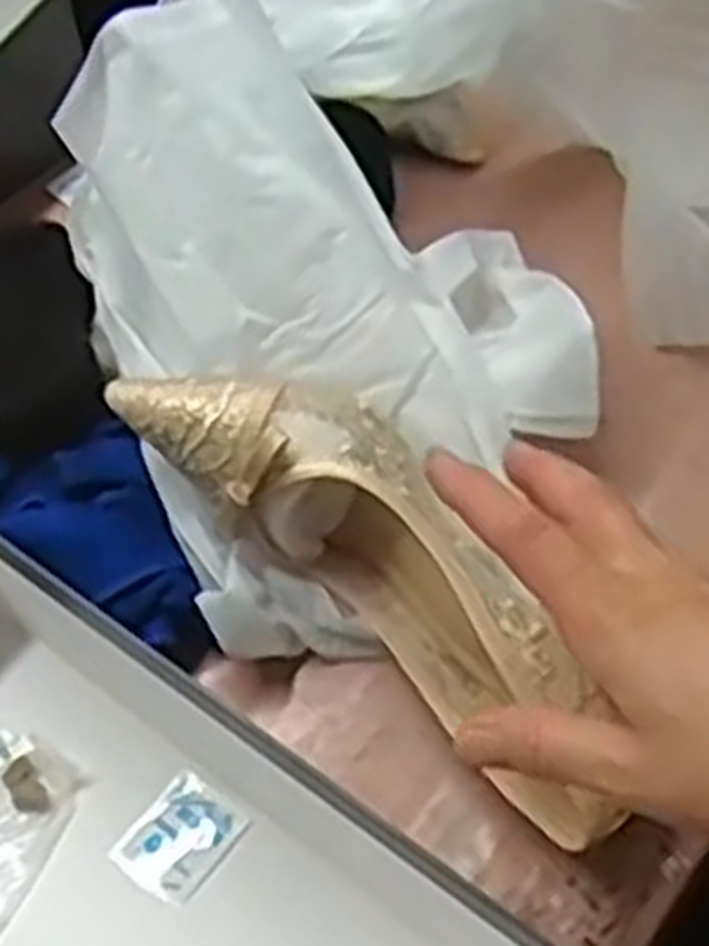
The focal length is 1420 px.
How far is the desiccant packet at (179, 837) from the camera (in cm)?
54.4
